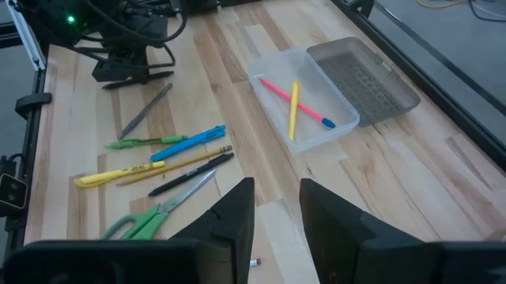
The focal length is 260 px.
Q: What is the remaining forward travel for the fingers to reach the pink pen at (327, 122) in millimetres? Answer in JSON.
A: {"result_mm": 342}
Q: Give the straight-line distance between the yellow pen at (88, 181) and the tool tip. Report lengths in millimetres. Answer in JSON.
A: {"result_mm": 391}
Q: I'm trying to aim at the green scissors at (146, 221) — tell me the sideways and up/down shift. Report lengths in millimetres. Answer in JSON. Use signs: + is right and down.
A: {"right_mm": -161, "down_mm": 175}
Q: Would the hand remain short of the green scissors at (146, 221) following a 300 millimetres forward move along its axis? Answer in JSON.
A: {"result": false}
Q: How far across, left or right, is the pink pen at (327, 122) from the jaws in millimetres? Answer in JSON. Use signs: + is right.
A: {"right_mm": 121}
